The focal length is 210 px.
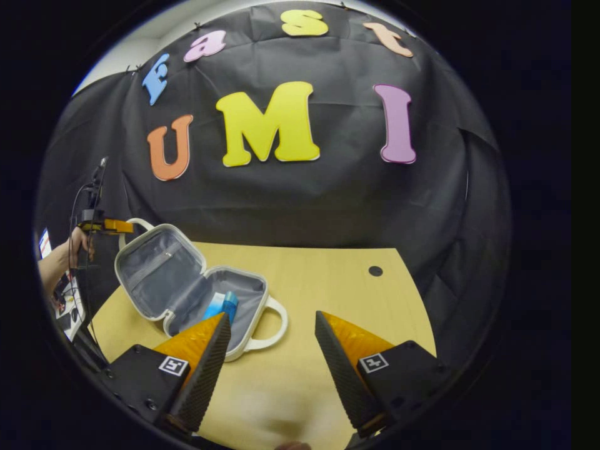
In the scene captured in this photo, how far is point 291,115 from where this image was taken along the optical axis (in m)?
0.585

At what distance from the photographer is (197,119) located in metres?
0.648

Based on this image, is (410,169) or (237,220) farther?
(237,220)

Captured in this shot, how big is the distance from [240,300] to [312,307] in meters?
0.211

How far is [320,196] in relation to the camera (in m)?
0.702

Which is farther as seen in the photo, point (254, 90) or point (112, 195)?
point (112, 195)

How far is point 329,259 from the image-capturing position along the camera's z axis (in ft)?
2.381

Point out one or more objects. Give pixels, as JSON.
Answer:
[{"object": "suitcase", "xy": [184, 294]}]

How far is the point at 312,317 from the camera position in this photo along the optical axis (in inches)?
18.68

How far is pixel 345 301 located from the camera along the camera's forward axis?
0.524 metres

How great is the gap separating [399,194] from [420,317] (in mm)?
481

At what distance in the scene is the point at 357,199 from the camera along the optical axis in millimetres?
690

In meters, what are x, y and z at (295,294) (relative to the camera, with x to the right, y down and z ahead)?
(-0.010, 0.237, 0.563)

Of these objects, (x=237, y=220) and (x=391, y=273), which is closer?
(x=391, y=273)

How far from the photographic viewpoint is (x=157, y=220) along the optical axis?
93.0 centimetres

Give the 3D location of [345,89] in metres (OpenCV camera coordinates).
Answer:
(0.180, -0.529, 0.513)

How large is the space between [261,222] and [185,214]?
1.397 feet

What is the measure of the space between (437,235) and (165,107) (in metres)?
1.456
